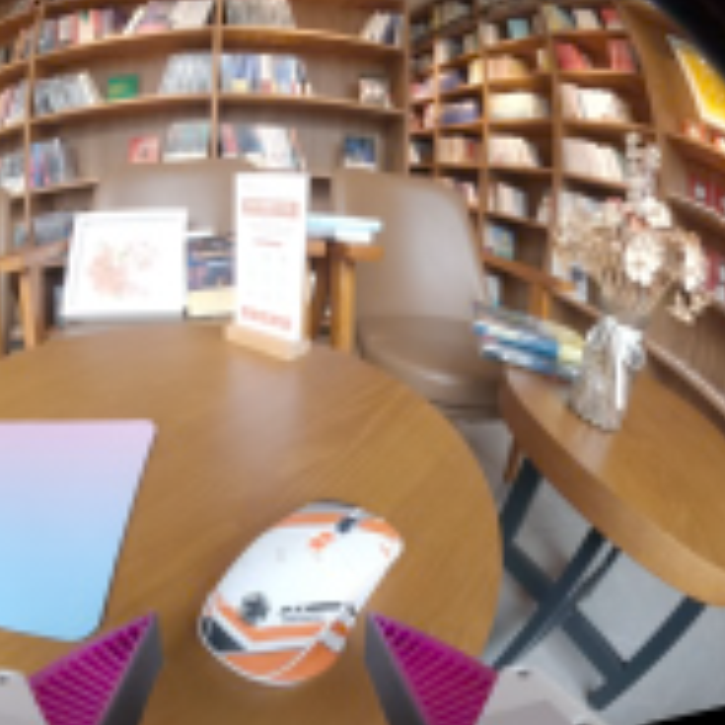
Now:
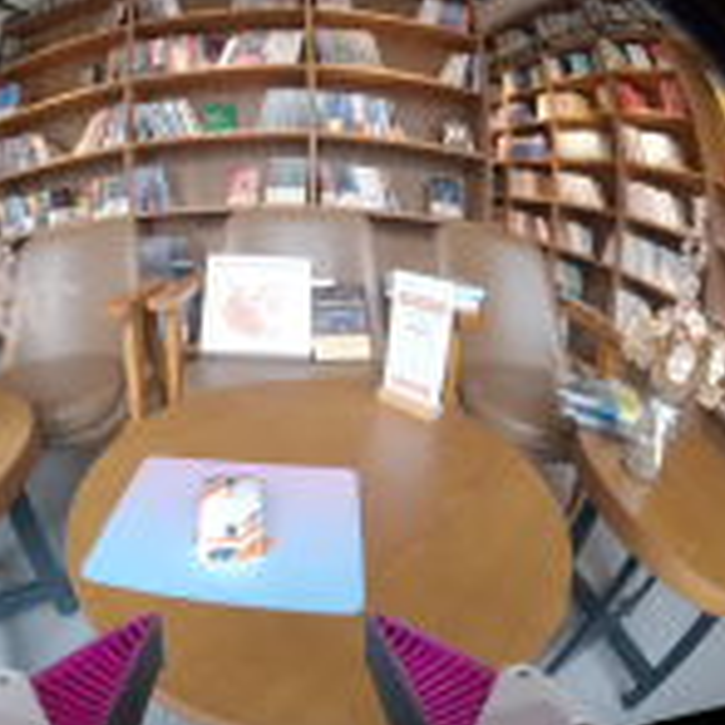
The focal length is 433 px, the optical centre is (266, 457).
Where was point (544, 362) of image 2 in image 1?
[467, 313]
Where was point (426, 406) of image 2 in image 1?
[284, 342]
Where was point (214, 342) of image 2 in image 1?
[78, 306]
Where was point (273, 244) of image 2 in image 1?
[148, 197]
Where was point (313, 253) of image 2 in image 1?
[190, 204]
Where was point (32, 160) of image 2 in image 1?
out of view
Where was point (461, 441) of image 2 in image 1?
[330, 381]
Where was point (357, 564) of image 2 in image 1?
[113, 556]
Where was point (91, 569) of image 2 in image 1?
out of view
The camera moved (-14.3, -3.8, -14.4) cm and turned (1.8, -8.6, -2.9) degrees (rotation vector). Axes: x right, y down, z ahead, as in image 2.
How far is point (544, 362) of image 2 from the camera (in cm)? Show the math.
Match in image 1: (467, 313)
Lens distortion: too large to triangulate
Depth ~ 112.8 cm
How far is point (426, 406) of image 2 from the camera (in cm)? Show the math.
Match in image 1: (284, 342)
Lens distortion: too large to triangulate
Depth ~ 63.0 cm
